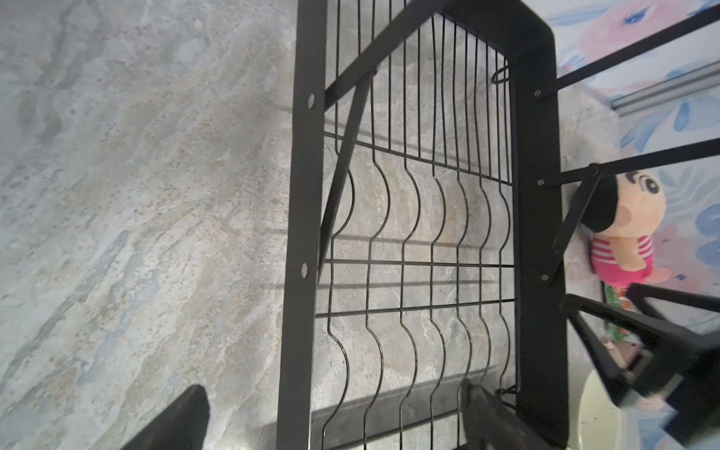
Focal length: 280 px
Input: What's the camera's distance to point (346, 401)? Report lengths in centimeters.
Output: Approx. 22.9 centimeters.
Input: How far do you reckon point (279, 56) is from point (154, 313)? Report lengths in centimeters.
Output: Approx. 19.4 centimeters.
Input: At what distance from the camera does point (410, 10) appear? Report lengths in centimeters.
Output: Approx. 12.2 centimeters.
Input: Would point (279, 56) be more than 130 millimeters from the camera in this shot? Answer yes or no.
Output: Yes.
